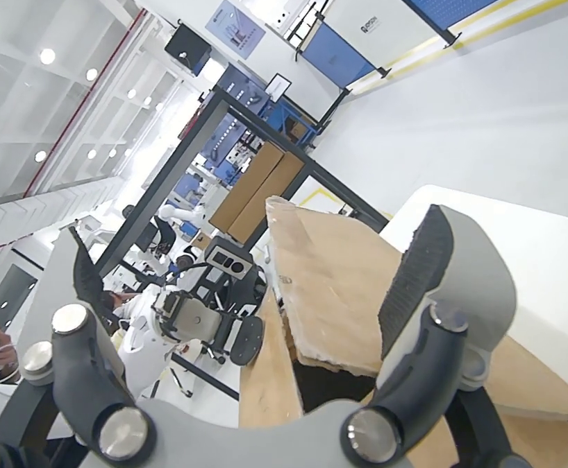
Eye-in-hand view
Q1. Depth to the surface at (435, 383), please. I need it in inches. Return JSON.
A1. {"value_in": 2.6}

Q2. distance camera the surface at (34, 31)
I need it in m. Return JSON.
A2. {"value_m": 3.611}

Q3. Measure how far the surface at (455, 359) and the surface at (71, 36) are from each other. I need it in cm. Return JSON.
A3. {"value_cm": 574.2}

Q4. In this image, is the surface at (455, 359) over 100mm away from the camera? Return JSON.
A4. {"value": false}

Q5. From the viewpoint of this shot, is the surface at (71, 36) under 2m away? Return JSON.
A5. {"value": false}

